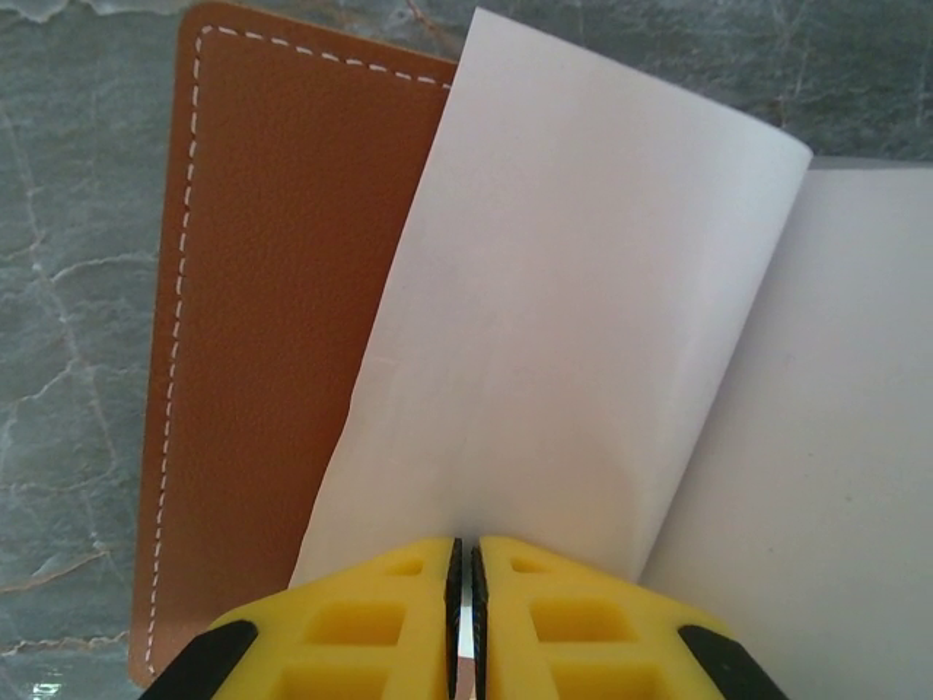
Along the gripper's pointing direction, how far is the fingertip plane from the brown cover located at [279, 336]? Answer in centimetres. The approach-axis offset between the TCP and the brown cover located at [279, 336] is 0.7 cm.
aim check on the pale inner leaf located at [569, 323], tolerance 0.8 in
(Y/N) N.
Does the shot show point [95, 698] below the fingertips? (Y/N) Y.
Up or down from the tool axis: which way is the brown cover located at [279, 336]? In gripper coordinates, the vertical direction toward the brown cover located at [279, 336] is up.
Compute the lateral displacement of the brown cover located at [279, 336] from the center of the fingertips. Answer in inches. The TCP must translate sideways to align with the brown cover located at [279, 336], by 1.1 in to the left.
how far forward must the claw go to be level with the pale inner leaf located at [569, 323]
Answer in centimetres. Moving straight along its axis, the tool tip reaches the level of the pale inner leaf located at [569, 323] after 0.8 cm.
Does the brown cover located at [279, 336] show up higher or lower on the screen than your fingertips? The brown cover located at [279, 336] is higher in the image.
